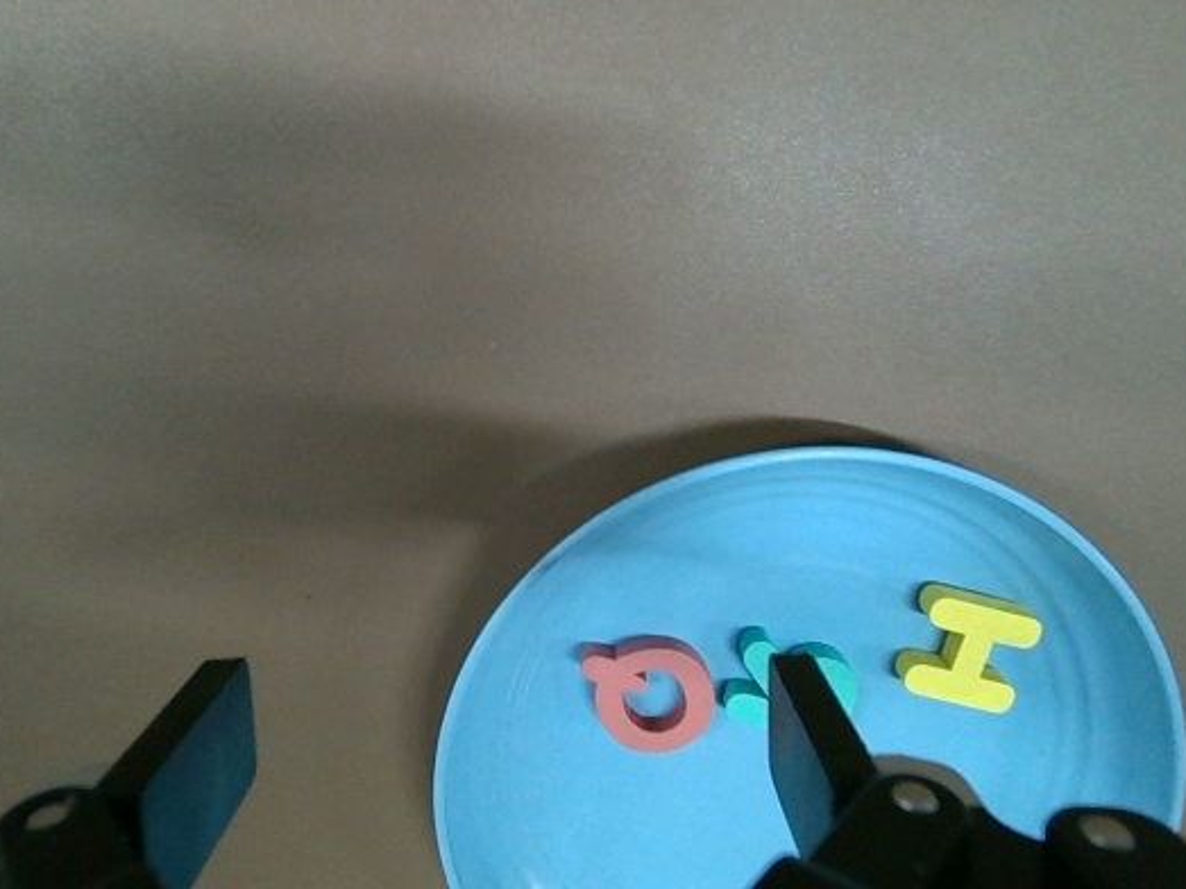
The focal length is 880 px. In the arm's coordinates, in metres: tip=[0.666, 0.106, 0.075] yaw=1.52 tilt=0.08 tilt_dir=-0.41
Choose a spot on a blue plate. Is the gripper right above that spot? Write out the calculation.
Blue plate: pixel (1110, 597)
Where the gripper would land: (535, 513)
Gap right in the image ≈ 0.146 m
Gap up in the image ≈ -0.016 m
Image right, in the arm's axes = (cos(yaw), sin(yaw)) = (cos(1.52), sin(1.52)) = (0.051, 0.999)
Image up, in the arm's axes = (-sin(yaw), cos(yaw)) = (-0.999, 0.051)
Move = gap right · image right + gap up · image up = 0.146 · (0.051, 0.999) + (-0.016) · (-0.999, 0.051) = (0.023, 0.145) m
Goal = tip + move = (0.666, 0.106) + (0.023, 0.145) = (0.689, 0.251) m
Distance to move = √(0.023² + 0.145²) = 0.147 m
Lined up (within 0.02 m)? 0.147 ≥ 0.02, so no
